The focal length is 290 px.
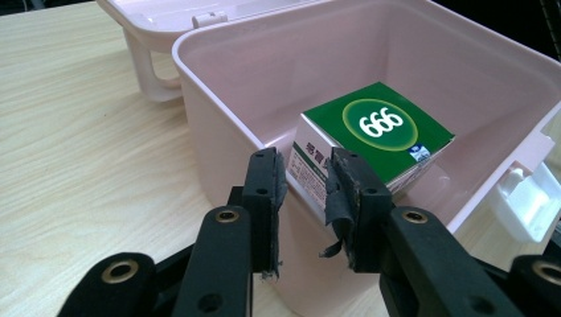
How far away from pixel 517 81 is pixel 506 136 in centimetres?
4.2

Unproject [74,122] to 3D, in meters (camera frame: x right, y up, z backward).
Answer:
(-0.196, 0.035, -0.271)

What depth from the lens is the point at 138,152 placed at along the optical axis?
0.847 feet

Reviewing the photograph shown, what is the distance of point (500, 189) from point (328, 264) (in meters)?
0.092

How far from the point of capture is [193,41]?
162mm

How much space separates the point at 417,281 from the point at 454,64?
0.783ft

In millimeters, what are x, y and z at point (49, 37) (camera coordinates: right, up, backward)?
(-284, 149, -351)

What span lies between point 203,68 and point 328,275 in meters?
0.138

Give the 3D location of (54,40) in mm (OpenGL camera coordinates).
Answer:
(-276, 145, -348)

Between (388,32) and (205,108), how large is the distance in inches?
8.18

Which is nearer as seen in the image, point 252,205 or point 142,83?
point 252,205

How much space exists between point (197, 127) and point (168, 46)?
0.192 feet

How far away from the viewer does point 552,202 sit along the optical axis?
149 millimetres

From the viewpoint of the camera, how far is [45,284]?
0.602 ft

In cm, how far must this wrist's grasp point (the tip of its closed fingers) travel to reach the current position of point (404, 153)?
10.1

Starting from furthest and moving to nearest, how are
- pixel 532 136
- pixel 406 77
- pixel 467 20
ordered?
pixel 406 77 > pixel 467 20 > pixel 532 136

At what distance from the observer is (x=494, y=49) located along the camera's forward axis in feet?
0.703

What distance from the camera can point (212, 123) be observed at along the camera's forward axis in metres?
0.140

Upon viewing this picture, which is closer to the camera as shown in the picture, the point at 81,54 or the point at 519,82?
the point at 519,82

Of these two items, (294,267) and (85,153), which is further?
(85,153)

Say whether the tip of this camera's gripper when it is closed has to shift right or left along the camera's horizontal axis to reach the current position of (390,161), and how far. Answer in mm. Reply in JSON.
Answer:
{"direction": "right", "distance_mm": 59}

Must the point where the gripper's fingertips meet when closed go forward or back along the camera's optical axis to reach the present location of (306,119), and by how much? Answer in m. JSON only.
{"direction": "forward", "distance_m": 0.085}

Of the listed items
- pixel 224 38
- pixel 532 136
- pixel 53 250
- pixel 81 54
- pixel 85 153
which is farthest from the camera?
pixel 81 54

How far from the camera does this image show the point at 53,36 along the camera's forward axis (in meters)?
0.353

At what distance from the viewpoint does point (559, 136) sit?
0.352 m

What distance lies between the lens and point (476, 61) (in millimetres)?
225

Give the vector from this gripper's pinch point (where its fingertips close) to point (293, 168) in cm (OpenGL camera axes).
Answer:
(0.1, -0.1, -12.4)
